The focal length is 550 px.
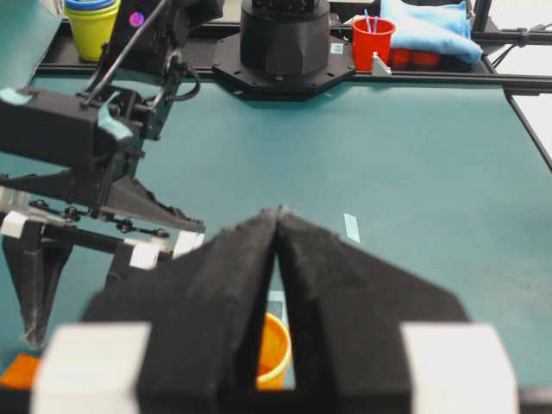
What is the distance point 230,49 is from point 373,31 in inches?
8.38

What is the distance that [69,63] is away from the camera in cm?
80.6

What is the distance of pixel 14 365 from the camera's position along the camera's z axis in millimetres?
372

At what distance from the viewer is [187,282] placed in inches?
2.78

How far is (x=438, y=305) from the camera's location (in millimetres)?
63

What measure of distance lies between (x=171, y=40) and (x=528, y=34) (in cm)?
74.5

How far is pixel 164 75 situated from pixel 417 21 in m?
0.556

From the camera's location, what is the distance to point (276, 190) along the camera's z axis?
582 mm

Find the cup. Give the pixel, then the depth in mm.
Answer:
[274,349], 373 mm

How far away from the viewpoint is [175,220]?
0.340 meters

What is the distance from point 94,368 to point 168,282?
0.018 metres

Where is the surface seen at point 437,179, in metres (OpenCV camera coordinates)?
(0.187, -0.026, 0.599)

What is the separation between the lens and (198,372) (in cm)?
5.3

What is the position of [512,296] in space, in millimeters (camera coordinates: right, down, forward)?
(212, 80, 471)

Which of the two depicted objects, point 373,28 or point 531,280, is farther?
point 373,28

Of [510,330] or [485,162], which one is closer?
[510,330]

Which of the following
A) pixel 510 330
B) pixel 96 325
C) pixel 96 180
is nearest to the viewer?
pixel 96 325

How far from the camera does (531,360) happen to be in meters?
0.419
